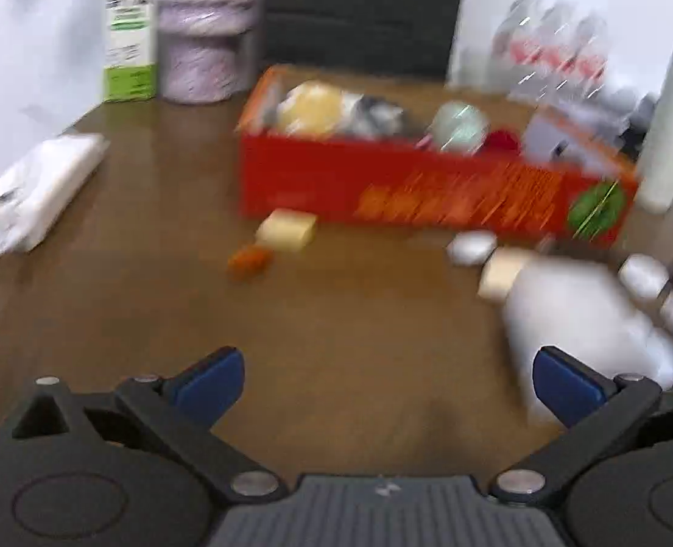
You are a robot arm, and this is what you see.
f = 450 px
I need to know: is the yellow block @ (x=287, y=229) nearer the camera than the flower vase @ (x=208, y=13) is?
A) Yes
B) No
A)
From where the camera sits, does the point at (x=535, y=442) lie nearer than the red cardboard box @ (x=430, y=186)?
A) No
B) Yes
B)
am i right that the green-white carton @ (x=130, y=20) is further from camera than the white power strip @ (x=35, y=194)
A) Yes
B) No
A)
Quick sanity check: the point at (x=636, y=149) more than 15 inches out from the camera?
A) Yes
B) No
A)
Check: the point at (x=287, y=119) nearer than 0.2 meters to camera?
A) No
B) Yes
A)
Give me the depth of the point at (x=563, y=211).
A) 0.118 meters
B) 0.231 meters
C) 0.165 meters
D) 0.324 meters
D)
